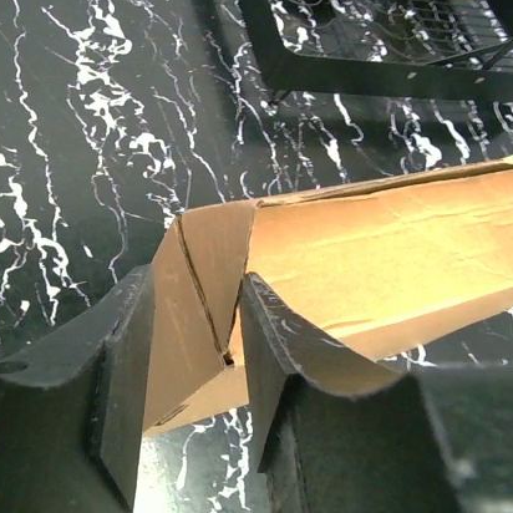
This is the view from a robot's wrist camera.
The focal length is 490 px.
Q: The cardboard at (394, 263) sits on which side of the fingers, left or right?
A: right
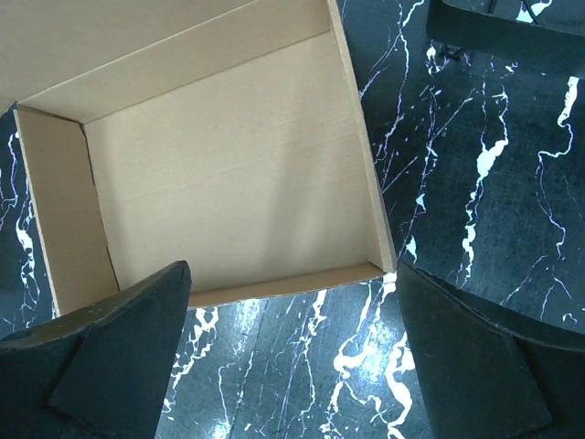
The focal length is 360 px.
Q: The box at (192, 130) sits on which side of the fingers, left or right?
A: left
